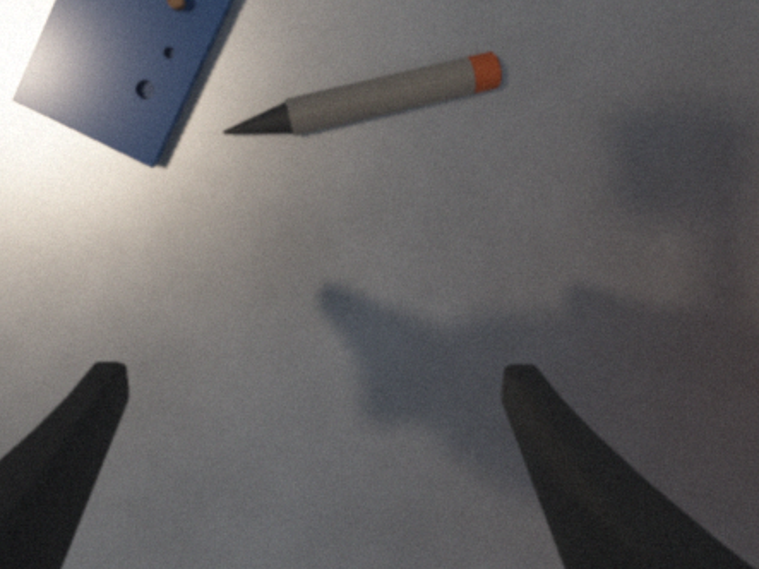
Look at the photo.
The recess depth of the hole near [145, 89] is 0.5 cm.
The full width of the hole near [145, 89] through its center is 0.7 cm.
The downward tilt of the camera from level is 71 deg.
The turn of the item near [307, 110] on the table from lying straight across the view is 12 deg.
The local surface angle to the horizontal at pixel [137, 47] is 0 deg.
